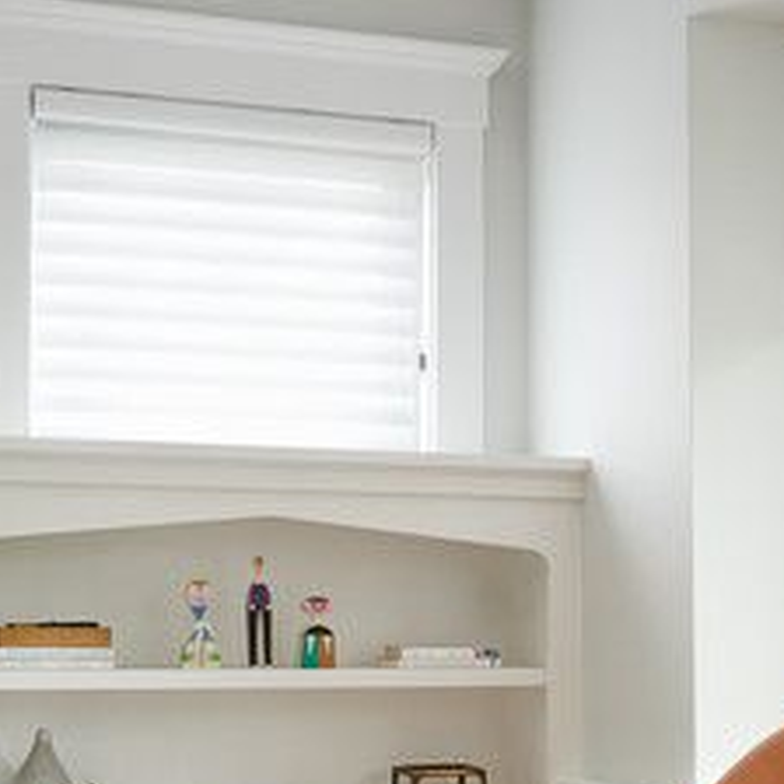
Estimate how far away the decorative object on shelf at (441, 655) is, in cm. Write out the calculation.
Edge pixels: (379, 656), (502, 658)
True size ~ 26.2 cm
Size in pixels = sqrt((502 - 379)**2 + (658 - 656)**2) = 123 px
Focal length ~ 2000 px
Distance from the camera = focal length * true size / size in pixels = 2000 * 26.2 / 123 = 426.0 cm
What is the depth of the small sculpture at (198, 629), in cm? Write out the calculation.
Edge pixels: (200, 578), (200, 669)
True size ~ 18.9 cm
Size in pixels = 669 - 578 = 91 px
Distance from the camera = focal length * true size / size in pixels = 2000 * 18.9 / 91 = 415.4 cm
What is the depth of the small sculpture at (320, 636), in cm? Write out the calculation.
Edge pixels: (318, 593), (318, 670)
True size ~ 16.1 cm
Size in pixels = 670 - 593 = 77 px
Distance from the camera = focal length * true size / size in pixels = 2000 * 16.1 / 77 = 418.2 cm
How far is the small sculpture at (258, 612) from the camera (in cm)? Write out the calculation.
Edge pixels: (259, 556), (259, 668)
True size ~ 23.4 cm
Size in pixels = 668 - 556 = 112 px
Distance from the camera = focal length * true size / size in pixels = 2000 * 23.4 / 112 = 417.9 cm
